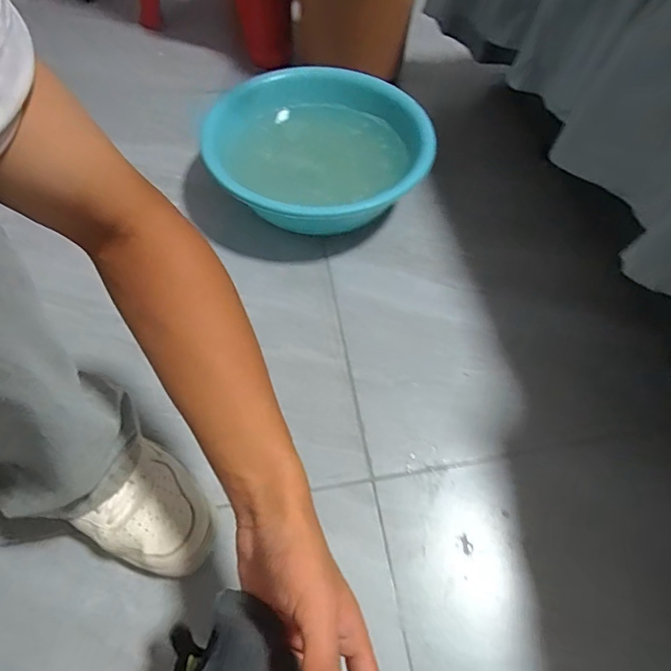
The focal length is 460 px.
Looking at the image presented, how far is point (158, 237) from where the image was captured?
0.31 meters

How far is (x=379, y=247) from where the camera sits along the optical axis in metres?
0.72

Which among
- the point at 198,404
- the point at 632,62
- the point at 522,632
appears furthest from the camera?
the point at 632,62

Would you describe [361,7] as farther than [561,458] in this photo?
Yes

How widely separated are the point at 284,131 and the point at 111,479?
63.4 cm

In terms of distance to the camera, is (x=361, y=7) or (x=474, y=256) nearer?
(x=474, y=256)

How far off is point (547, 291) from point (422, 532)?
1.252ft

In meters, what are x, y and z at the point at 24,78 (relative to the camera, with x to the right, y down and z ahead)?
(-0.155, -0.128, 0.232)

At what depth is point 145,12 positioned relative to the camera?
108.6cm

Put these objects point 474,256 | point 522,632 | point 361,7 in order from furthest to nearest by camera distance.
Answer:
point 361,7 → point 474,256 → point 522,632

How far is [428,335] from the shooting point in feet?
2.10

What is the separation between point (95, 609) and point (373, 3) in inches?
41.02

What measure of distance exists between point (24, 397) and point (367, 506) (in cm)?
36.9

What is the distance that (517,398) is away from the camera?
59.5 cm

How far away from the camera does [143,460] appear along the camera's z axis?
0.49m

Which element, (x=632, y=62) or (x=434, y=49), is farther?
(x=434, y=49)

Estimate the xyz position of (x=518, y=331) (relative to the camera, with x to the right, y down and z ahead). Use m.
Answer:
(0.260, -0.006, 0.638)

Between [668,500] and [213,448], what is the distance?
0.55 metres

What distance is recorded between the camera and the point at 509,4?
0.75 m

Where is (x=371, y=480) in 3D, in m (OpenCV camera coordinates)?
(0.042, 0.170, 0.535)

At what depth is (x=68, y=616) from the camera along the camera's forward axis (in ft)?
1.51

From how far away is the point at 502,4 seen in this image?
76.3cm

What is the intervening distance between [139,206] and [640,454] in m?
0.61
